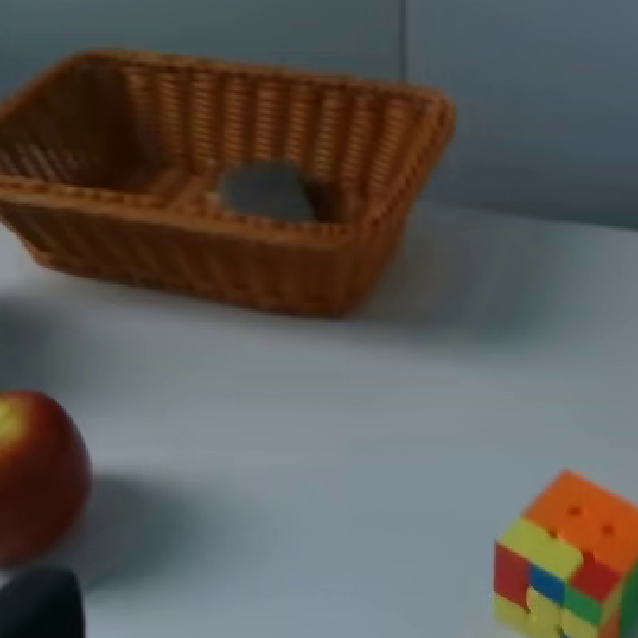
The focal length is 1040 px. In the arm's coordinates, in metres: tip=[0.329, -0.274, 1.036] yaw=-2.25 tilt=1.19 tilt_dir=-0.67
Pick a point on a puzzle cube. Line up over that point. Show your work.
Puzzle cube: pixel (578, 569)
Spot straight below the gripper: below the picture
Error right in the picture ~ 0.040 m
Error up in the picture ~ 0.177 m
Picture right, in the arm's axes = (cos(yaw), sin(yaw)) = (cos(-2.25), sin(-2.25)) = (-0.628, -0.778)
Picture up, in the arm's axes = (-sin(yaw), cos(yaw)) = (0.778, -0.628)
Move = error right * picture right + error up * picture up = 0.040 * (-0.628, -0.778) + 0.177 * (0.778, -0.628) = (0.113, -0.142) m
Goal = tip + move = (0.329, -0.274) + (0.113, -0.142) = (0.442, -0.416) m
Distance to move = sqrt(0.113**2 + (-0.142)**2) = 0.181 m
Already lined up (within 0.02 m)? 0.181 >= 0.02, so no
